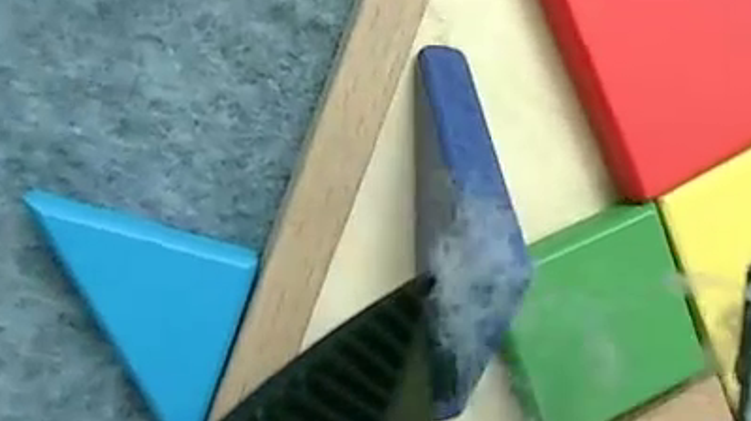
For this image, determine the depth of the light blue triangle.
5.1 in
Let's figure out how wide the green square is.
1.5 in
What's the distance to the tray from the camera position?
5.5 in
